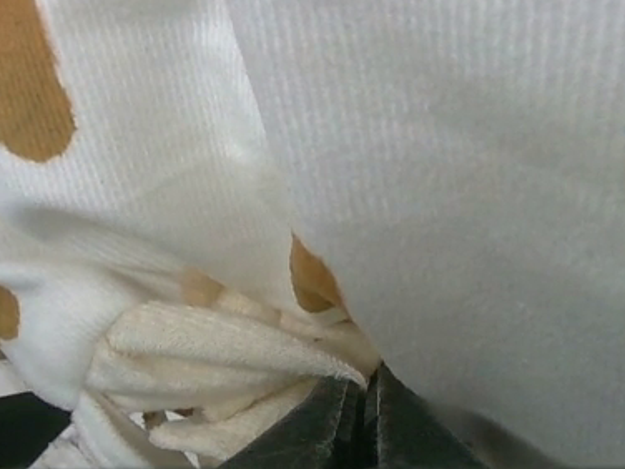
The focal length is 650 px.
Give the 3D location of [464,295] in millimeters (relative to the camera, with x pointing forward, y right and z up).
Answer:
(89, 21, -8)

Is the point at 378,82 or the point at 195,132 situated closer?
the point at 378,82

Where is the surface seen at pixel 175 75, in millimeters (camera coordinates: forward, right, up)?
(113, -22, 26)

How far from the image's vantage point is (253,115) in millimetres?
112

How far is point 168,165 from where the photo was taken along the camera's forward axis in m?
0.12

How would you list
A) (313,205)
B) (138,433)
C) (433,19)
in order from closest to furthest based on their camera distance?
(433,19)
(313,205)
(138,433)

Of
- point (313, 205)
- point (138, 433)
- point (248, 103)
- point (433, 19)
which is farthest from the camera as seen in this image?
point (138, 433)

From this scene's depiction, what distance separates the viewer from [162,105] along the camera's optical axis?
0.12 m

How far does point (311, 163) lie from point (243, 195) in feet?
0.12

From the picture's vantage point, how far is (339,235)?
0.09m

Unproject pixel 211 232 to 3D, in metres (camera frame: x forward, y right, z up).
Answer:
(0.124, -0.018, 0.000)

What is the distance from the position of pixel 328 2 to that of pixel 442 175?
0.02 meters

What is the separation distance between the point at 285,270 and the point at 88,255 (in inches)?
1.60

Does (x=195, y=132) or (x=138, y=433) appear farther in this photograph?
(x=138, y=433)

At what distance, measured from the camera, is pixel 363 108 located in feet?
0.26

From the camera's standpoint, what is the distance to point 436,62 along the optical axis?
71 mm

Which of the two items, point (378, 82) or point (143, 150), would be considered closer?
point (378, 82)

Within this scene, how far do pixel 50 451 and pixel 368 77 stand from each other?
37.3 cm

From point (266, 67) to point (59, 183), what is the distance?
55 millimetres

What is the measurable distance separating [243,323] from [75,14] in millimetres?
60

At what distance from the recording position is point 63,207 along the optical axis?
0.12 meters

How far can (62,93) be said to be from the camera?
0.375ft

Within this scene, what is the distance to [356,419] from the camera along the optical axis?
0.10 m
